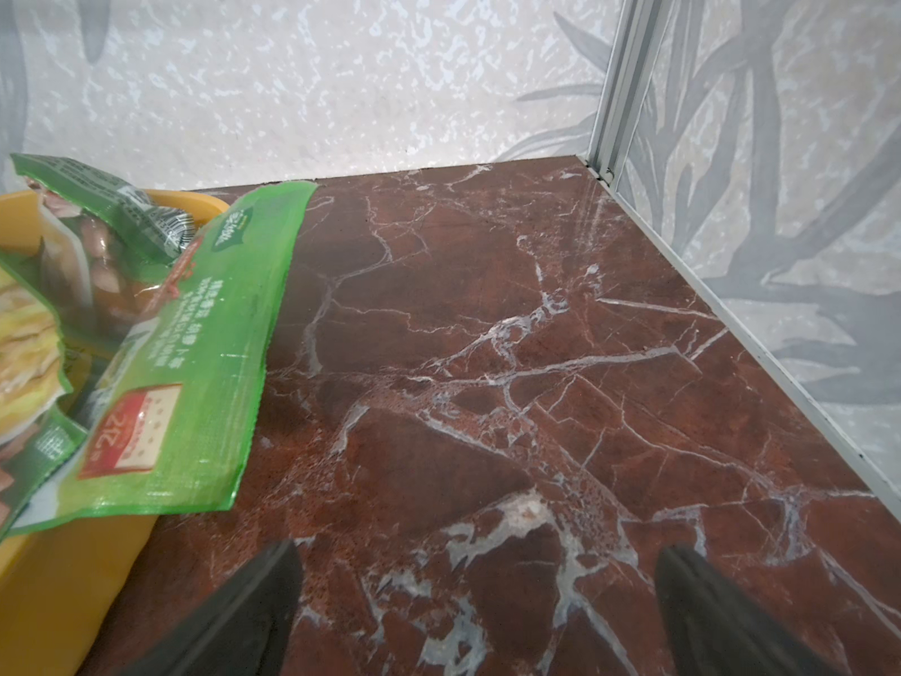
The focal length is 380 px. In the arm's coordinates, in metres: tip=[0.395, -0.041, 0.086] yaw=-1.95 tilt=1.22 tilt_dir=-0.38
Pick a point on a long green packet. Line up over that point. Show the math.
Long green packet: at (169, 409)
Where the gripper would land: (475, 620)
Gap right in the picture ≈ -0.086 m
Gap up in the picture ≈ 0.030 m
Picture right, in the arm's axes = (cos(yaw), sin(yaw)) = (cos(-1.95), sin(-1.95)) = (-0.370, -0.929)
Picture up, in the arm's axes = (-sin(yaw), cos(yaw)) = (0.929, -0.370)
Move = gap right × picture right + gap up × picture up = -0.086 × (-0.370, -0.929) + 0.030 × (0.929, -0.370) = (0.060, 0.069) m
Target = tip + move = (0.395, -0.041) + (0.060, 0.069) = (0.455, 0.028) m
Distance to move = √(0.060² + 0.069²) = 0.091 m
Lined up already (within 0.02 m)? 0.091 ≥ 0.02, so no
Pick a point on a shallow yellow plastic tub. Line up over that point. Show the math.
Shallow yellow plastic tub: at (72, 555)
Where the gripper would land: (475, 620)
Gap right in the picture ≈ -0.132 m
Gap up in the picture ≈ 0.008 m
Picture right, in the arm's axes = (cos(yaw), sin(yaw)) = (cos(-1.95), sin(-1.95)) = (-0.370, -0.929)
Picture up, in the arm's axes = (-sin(yaw), cos(yaw)) = (0.929, -0.370)
Move = gap right × picture right + gap up × picture up = -0.132 × (-0.370, -0.929) + 0.008 × (0.929, -0.370) = (0.056, 0.120) m
Target = tip + move = (0.395, -0.041) + (0.056, 0.120) = (0.451, 0.079) m
Distance to move = √(0.056² + 0.120²) = 0.132 m
Lined up already (within 0.02 m)? 0.132 ≥ 0.02, so no
